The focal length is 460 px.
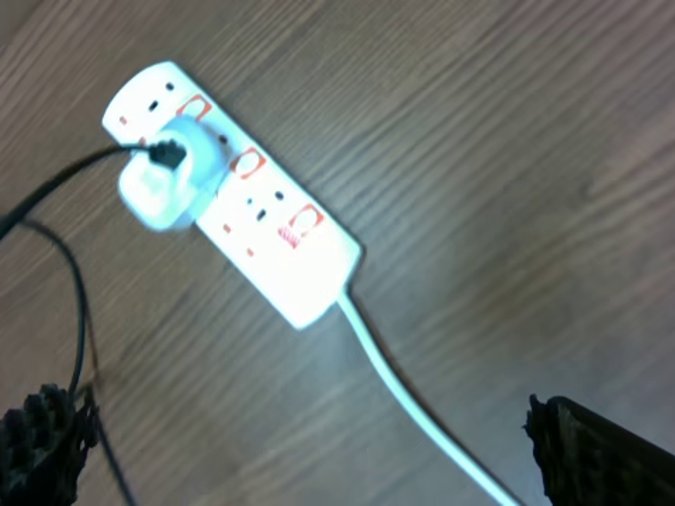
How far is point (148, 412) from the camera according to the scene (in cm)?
33.3

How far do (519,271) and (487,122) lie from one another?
0.10 meters

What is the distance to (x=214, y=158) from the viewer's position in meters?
0.27

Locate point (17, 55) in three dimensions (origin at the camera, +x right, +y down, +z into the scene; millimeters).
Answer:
(-256, -158, 351)

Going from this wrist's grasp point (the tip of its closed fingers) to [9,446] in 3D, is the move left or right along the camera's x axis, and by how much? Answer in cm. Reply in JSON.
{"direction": "left", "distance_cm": 4.7}

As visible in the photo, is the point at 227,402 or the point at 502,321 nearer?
the point at 502,321

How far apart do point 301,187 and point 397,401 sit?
15.7cm

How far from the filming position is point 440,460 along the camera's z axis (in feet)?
0.98

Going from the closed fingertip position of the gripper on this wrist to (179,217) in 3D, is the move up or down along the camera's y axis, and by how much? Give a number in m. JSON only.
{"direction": "up", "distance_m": 0.056}

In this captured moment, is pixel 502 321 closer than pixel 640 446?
No

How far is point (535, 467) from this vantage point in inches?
11.45

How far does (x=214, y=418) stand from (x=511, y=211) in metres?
0.25

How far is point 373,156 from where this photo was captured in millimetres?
307

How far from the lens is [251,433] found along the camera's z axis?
32.0cm

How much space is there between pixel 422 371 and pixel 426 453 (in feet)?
0.18

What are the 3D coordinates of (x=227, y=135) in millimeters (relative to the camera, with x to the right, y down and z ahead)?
(-73, -78, 299)

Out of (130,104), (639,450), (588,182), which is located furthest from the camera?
(130,104)

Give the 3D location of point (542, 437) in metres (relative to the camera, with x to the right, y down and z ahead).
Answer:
(0.042, 0.038, 0.096)

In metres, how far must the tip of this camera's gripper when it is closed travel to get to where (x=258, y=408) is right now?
0.24

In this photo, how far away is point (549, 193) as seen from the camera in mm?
289

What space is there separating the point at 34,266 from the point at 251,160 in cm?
20.2

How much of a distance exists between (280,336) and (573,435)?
248 millimetres

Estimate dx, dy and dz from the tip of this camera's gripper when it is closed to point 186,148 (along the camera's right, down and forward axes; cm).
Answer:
(-8.5, -9.6, 17.0)

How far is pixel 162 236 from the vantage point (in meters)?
0.33

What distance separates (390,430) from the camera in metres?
0.30

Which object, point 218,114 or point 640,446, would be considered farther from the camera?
point 218,114

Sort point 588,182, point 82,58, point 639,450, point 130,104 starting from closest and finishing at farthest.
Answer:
point 639,450, point 588,182, point 130,104, point 82,58
